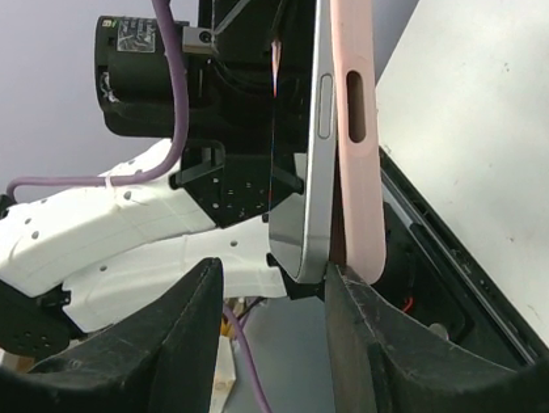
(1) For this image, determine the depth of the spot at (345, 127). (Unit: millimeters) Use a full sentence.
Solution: Measured from the camera, the spot at (345, 127) is 146 mm away.
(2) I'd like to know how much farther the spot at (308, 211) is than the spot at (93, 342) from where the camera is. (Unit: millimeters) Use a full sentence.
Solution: The depth gap between the spot at (93, 342) and the farther spot at (308, 211) is 62 mm.
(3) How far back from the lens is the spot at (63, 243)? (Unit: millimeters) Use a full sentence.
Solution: The distance from the camera to the spot at (63, 243) comes out to 398 mm.
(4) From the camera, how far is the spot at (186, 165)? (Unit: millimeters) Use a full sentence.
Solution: The range from the camera to the spot at (186, 165) is 355 mm.
